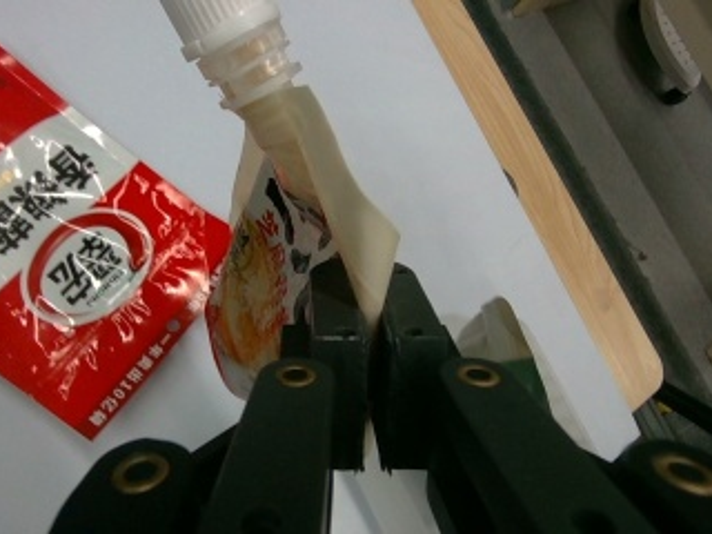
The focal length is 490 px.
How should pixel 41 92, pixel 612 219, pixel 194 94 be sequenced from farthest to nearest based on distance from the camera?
pixel 612 219 → pixel 194 94 → pixel 41 92

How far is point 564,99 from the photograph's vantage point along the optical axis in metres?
1.492

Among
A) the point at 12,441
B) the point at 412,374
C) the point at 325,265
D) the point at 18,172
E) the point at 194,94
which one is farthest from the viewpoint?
the point at 194,94

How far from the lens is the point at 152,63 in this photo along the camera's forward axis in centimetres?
34.8

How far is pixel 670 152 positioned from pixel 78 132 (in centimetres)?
179.3

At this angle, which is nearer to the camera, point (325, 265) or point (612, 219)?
point (325, 265)

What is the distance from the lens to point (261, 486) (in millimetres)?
50

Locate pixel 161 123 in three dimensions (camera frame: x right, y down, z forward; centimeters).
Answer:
(-14.2, -10.4, 34.0)

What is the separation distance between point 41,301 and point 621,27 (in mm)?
1969

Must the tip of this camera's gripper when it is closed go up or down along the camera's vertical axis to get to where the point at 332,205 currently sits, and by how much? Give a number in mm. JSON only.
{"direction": "up", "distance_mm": 18}

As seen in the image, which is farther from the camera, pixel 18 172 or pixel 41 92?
pixel 41 92

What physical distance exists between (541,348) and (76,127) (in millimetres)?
401

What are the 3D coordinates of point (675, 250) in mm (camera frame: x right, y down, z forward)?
(943, -50, 1512)

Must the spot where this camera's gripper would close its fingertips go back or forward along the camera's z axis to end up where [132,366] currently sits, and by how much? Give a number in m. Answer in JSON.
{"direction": "forward", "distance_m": 0.162}

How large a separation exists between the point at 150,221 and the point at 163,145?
0.200 ft

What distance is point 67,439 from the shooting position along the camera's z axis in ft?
0.879

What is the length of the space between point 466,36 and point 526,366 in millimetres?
419

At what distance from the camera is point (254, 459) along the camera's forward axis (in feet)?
0.176

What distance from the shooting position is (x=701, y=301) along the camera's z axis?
4.925 feet

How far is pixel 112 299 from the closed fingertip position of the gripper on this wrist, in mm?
230

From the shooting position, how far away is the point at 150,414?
0.950 ft

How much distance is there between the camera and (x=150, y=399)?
292 mm

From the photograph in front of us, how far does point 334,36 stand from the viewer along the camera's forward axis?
0.424 m

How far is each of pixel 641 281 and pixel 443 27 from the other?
1193 millimetres

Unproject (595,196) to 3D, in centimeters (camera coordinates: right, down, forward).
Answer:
(67.8, -20.0, 143.6)

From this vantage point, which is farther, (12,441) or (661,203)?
(661,203)

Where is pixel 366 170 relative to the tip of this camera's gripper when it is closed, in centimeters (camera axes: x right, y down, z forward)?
(0.8, -8.6, 28.9)
